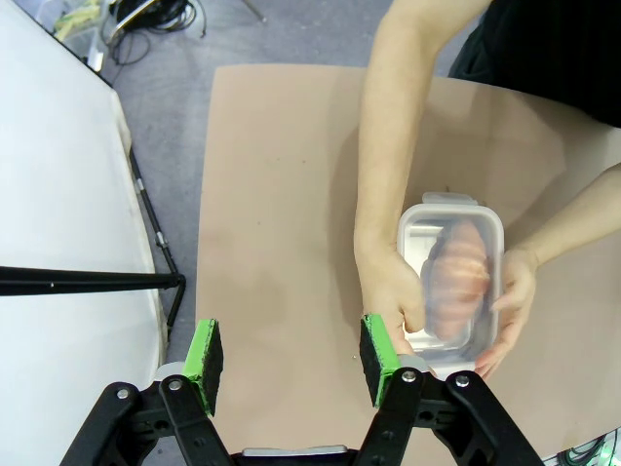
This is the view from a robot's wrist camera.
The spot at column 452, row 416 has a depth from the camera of 0.096m.
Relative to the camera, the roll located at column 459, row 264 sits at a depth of 0.357m.
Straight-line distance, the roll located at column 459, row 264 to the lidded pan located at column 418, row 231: 0.075m.
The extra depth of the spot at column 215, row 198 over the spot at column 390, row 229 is 0.116m.
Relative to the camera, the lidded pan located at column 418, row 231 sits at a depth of 0.417m.
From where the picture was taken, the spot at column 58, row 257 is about 0.740m away.
